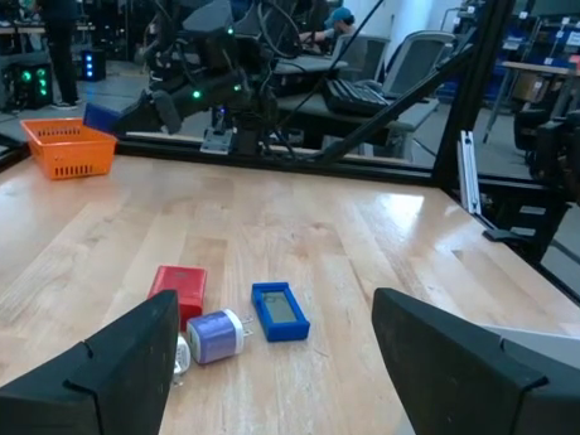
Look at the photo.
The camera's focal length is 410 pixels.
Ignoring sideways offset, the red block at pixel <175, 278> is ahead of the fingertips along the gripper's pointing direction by 23cm.
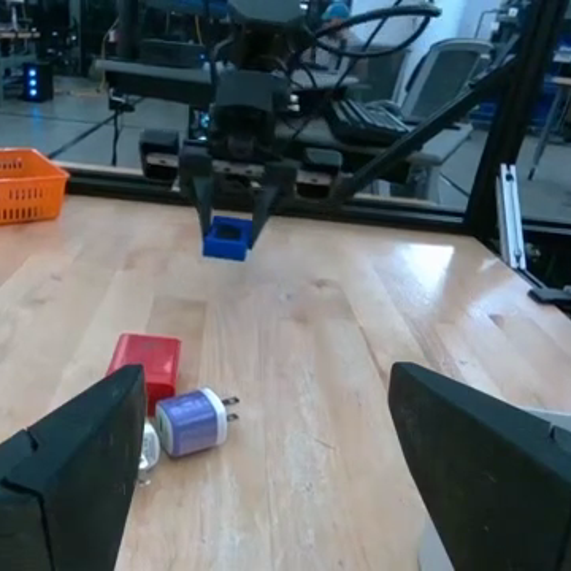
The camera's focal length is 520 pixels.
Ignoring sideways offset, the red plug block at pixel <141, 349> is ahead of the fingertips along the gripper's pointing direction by 22cm.
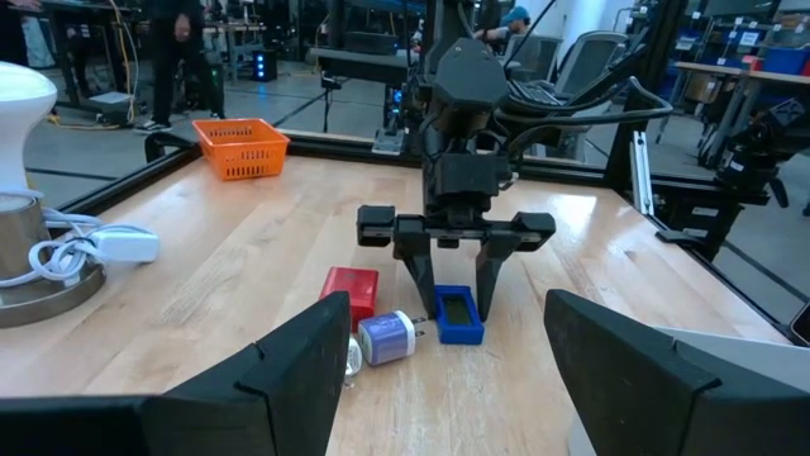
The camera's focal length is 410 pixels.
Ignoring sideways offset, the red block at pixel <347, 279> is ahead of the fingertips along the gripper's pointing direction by 23cm.
